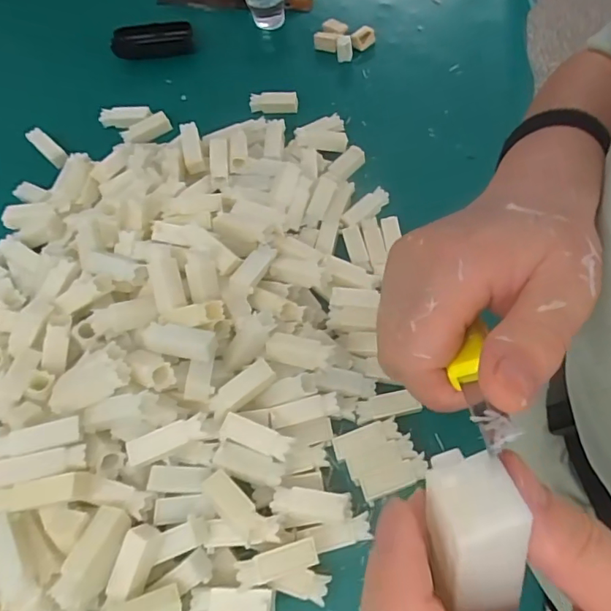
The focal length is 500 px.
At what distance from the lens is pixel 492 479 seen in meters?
0.125

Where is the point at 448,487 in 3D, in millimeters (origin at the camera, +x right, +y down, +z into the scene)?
(36, 44, 127)

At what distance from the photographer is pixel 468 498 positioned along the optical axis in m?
0.124

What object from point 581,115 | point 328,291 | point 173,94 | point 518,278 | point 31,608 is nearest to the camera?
point 518,278

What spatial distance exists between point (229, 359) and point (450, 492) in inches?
15.21

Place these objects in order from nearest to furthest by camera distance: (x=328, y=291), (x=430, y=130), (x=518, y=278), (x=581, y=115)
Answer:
1. (x=518, y=278)
2. (x=581, y=115)
3. (x=328, y=291)
4. (x=430, y=130)

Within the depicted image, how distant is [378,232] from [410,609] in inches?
18.27

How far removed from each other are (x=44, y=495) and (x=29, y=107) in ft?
1.732

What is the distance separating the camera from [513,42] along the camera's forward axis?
0.665 meters

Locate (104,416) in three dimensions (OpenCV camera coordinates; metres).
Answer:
(-0.161, 0.087, 0.456)

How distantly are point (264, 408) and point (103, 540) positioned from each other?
147mm

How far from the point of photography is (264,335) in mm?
481

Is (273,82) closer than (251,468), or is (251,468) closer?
(251,468)

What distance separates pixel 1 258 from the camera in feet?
1.968

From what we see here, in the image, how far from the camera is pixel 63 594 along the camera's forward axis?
1.332ft

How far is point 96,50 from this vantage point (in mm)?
703

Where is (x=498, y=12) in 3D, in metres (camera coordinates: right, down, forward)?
(0.288, -0.440, 0.680)

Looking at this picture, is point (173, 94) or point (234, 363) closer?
point (234, 363)

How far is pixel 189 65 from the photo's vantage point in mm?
718

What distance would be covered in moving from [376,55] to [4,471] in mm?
627

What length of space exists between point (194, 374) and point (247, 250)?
0.447ft

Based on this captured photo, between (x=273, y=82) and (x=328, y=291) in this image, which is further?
(x=273, y=82)

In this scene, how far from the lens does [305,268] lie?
51.5cm
